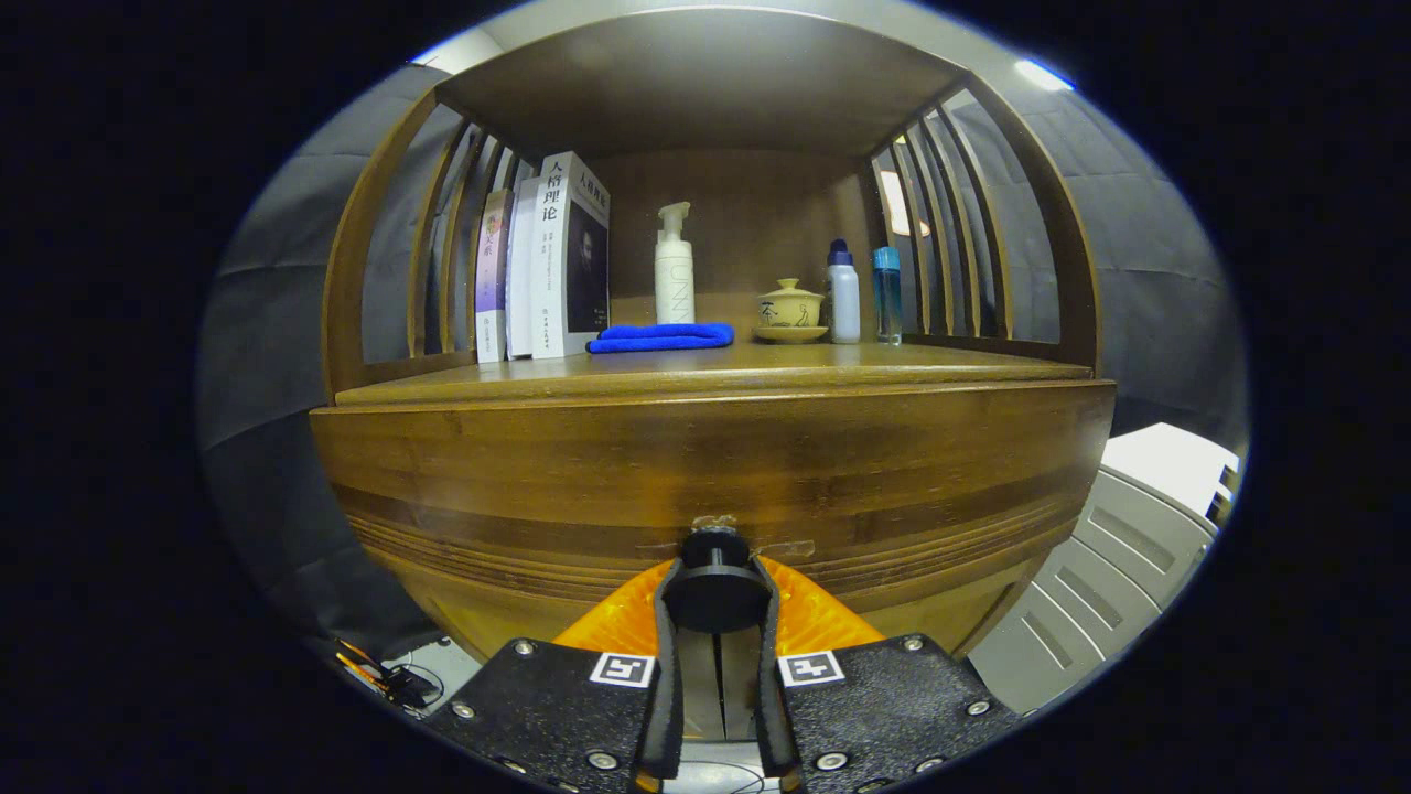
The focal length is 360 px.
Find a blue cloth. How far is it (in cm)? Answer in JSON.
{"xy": [661, 338], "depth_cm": 33.1}
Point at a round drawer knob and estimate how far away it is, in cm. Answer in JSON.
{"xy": [714, 590], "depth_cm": 10.6}
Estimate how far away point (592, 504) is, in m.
0.142
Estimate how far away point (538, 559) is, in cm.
14.9
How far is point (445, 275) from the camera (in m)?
0.259
